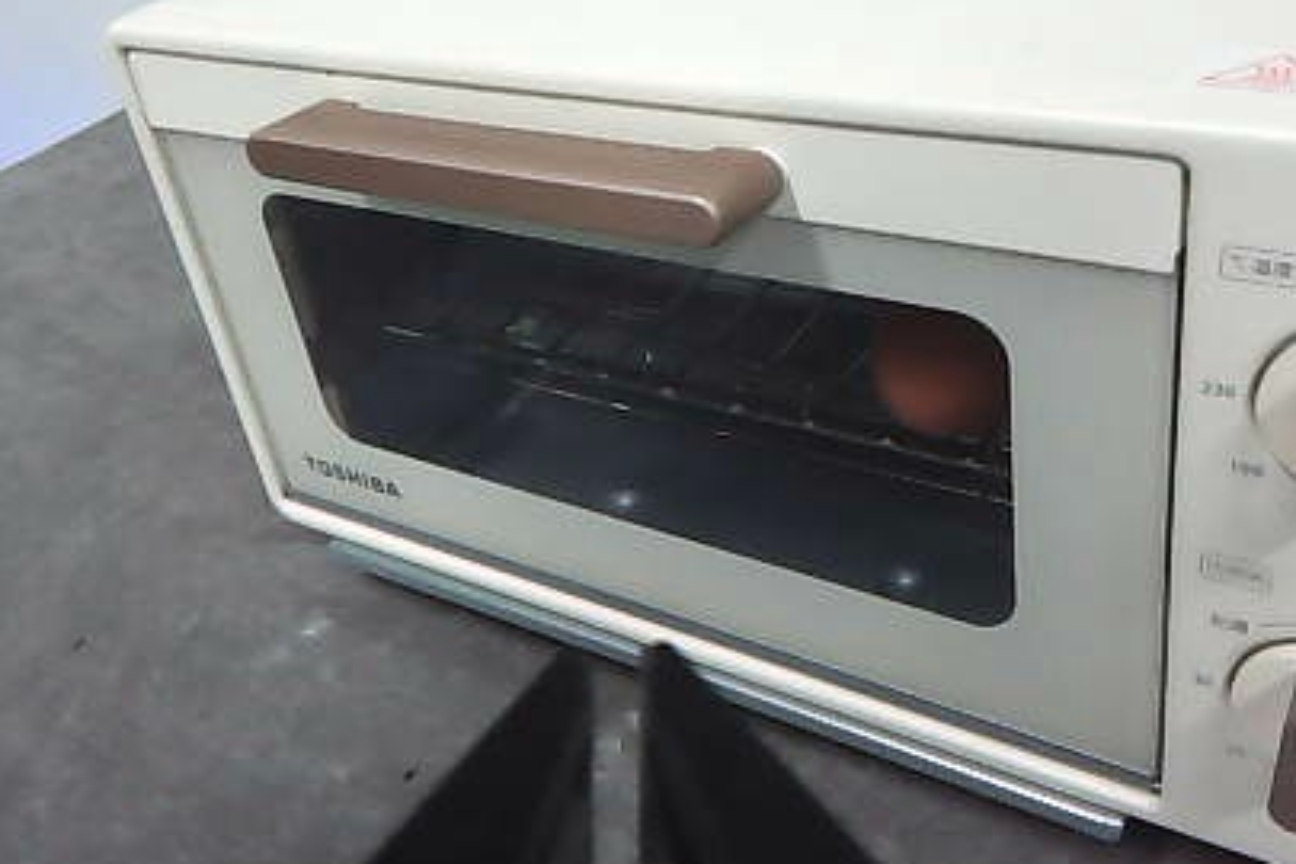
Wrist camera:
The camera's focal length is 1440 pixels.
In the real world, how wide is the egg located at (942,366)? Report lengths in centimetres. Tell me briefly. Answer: 3 centimeters wide.
